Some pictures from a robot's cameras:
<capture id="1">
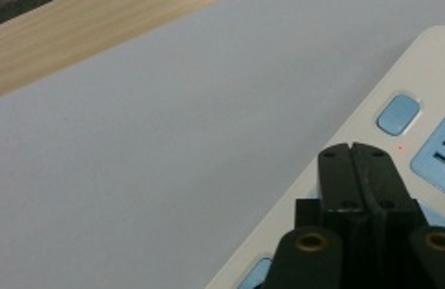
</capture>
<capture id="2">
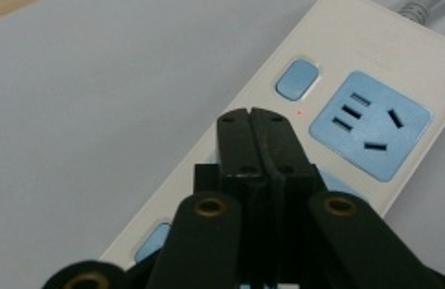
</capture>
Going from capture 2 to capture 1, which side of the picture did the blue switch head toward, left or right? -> right
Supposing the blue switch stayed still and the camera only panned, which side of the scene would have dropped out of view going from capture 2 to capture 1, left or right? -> right
